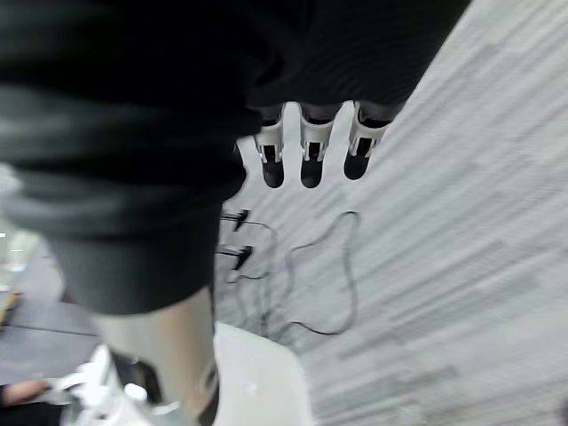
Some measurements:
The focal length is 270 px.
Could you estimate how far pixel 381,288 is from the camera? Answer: 770 mm.
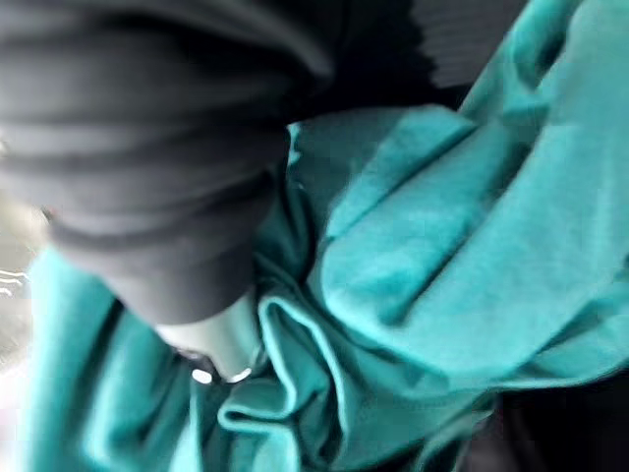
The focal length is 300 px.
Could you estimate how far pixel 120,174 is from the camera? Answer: 63 mm.
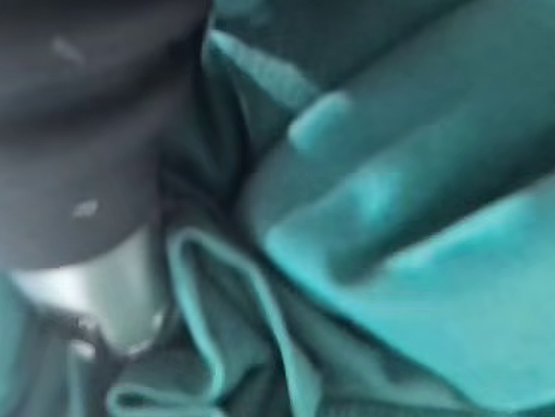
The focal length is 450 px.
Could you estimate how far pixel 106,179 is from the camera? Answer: 66 mm.
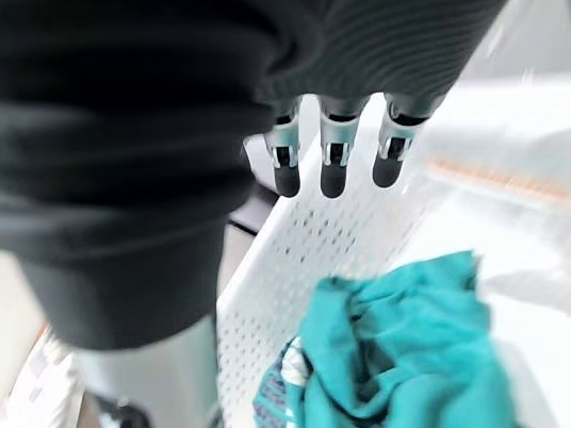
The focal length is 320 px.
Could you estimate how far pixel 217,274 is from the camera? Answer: 81 mm.
